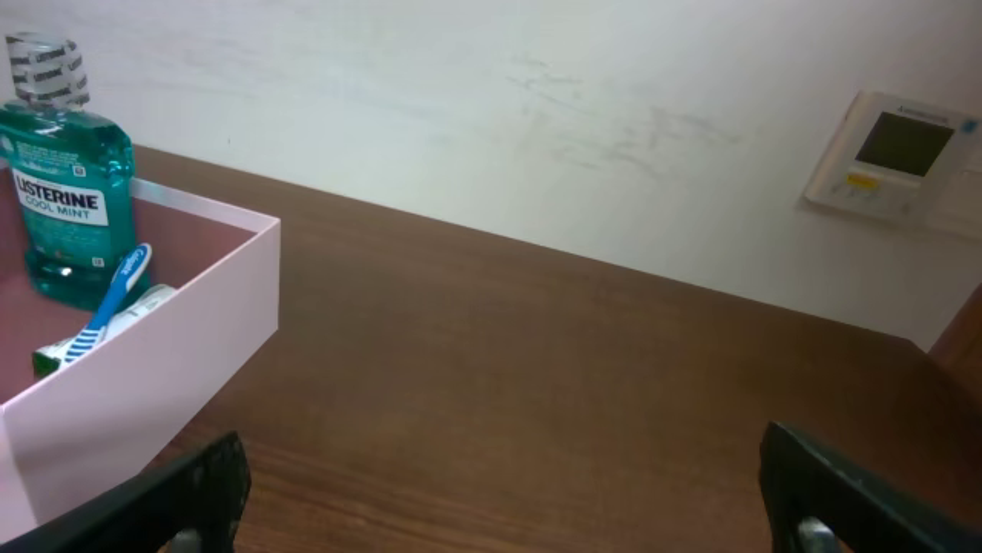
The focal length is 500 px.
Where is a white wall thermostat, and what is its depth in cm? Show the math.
Location: (906, 143)
Opposite edges: (830, 143), (958, 176)
Span in pixels = √((958 − 830)² + (176 − 143)²) = 132 px
Actual span ≈ 14.4 cm
Distance = focal length × actual span / span in pixels = 500 × 14.4 / 132 = 54.5 cm
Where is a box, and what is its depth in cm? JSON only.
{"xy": [89, 421], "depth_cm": 21.5}
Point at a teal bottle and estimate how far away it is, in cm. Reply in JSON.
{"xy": [66, 151], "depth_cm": 29.3}
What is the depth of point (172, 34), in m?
0.558
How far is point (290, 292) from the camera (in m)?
0.417
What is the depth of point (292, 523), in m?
0.249
